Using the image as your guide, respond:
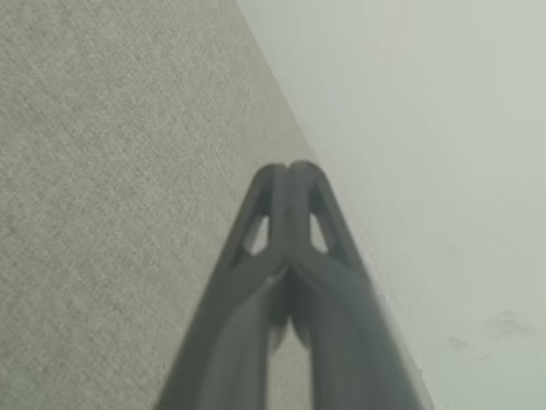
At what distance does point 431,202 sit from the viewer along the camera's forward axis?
29.71 inches

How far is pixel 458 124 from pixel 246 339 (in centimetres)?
65.1

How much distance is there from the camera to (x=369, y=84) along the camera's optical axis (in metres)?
0.651

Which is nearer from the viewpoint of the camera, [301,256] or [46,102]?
[301,256]

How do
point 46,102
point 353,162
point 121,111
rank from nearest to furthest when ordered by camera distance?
point 46,102, point 121,111, point 353,162

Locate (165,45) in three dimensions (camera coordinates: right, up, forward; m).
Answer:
(-0.056, 0.084, 0.288)

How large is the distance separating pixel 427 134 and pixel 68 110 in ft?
1.791

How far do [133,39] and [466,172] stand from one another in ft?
1.817

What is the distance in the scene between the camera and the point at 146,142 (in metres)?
0.255

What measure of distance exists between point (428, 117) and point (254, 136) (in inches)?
14.83

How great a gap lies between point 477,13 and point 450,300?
0.466m

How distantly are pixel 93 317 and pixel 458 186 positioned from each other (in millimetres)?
608

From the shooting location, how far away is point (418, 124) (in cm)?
67.8

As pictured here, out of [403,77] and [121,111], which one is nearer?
[121,111]

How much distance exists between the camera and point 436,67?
62.4 cm

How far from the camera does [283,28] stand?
62.1 centimetres

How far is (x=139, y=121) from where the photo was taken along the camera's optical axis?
9.99 inches

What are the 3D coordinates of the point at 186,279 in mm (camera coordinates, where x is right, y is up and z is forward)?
(-39, -33, 262)

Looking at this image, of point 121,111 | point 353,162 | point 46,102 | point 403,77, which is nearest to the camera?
point 46,102

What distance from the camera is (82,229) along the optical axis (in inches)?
8.41

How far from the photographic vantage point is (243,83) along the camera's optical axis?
0.367m

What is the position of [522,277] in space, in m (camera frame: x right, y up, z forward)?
(0.370, -0.106, 0.820)
